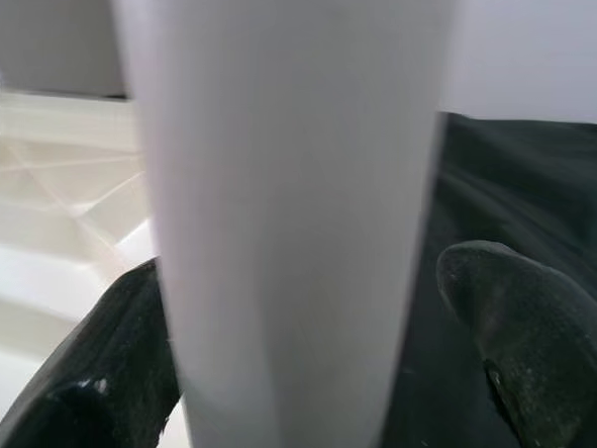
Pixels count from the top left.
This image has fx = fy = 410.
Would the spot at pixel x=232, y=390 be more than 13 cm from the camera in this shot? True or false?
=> False
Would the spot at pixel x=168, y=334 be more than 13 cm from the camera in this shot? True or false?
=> False
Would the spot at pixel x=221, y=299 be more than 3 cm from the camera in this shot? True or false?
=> True
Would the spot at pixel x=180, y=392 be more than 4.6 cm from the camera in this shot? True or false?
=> True
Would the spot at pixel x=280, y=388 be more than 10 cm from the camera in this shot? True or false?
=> False
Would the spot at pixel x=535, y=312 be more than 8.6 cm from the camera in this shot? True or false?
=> False
